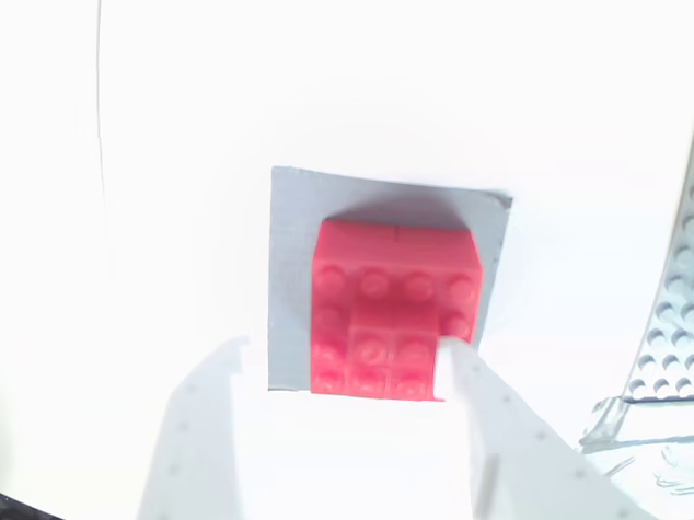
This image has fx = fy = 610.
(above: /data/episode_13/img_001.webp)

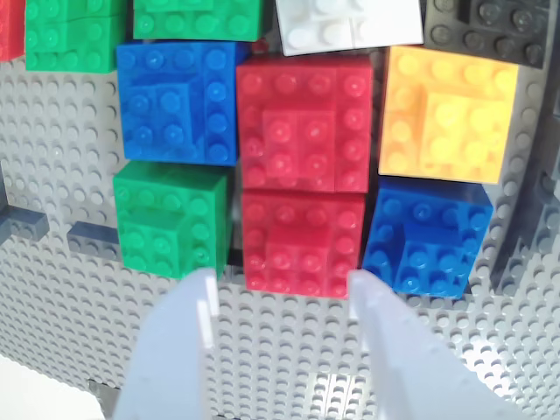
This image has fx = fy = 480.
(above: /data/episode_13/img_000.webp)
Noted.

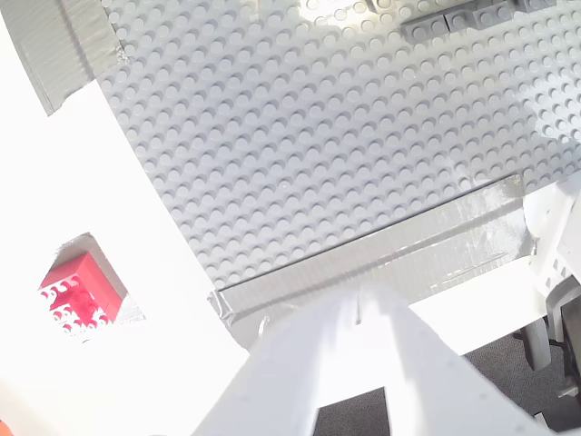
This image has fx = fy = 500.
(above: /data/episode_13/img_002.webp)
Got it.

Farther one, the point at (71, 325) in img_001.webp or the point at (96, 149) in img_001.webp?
point at (71, 325) in img_001.webp
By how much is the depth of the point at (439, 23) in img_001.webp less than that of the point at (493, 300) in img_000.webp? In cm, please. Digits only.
5.3
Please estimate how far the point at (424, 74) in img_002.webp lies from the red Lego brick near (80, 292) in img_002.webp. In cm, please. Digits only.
18.1
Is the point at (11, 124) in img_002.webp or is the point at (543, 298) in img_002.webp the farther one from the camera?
point at (543, 298) in img_002.webp
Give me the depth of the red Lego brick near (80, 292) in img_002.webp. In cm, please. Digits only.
20.3
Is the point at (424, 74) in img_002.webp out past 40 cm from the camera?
No
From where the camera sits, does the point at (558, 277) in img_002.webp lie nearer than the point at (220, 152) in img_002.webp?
No
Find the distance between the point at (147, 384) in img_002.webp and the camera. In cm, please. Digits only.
26.0
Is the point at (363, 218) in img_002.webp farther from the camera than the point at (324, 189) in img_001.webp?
Yes
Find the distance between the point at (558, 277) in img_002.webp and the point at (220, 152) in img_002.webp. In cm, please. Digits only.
18.6
